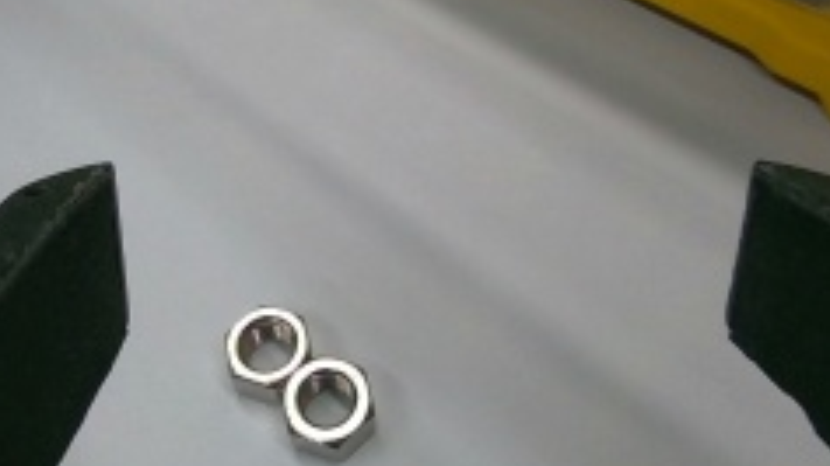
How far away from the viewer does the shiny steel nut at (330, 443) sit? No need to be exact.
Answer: 7 inches
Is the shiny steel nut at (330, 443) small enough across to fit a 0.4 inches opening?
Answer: no
